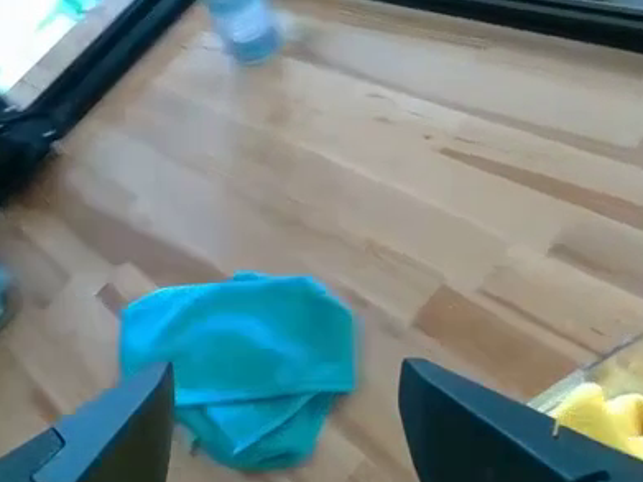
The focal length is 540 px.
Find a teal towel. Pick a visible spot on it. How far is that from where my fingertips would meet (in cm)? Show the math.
Where the fingertips would meet: pixel (295, 382), depth: about 10.9 cm
Teal towel: pixel (254, 333), depth: about 38.2 cm
Ahead = object depth - fingertip depth = 38.2 - 10.9 = 27.3 cm
Right of the fingertips: about -0.3 cm
Down from the fingertips: about 1.1 cm
Straight-line distance = sqrt(ahead^2 + right^2 + down^2) = sqrt(27.3^2 + (-0.3)^2 + 1.1^2) = 27.3 cm
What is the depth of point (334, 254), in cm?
41.8
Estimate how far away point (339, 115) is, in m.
0.484
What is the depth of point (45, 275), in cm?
53.3
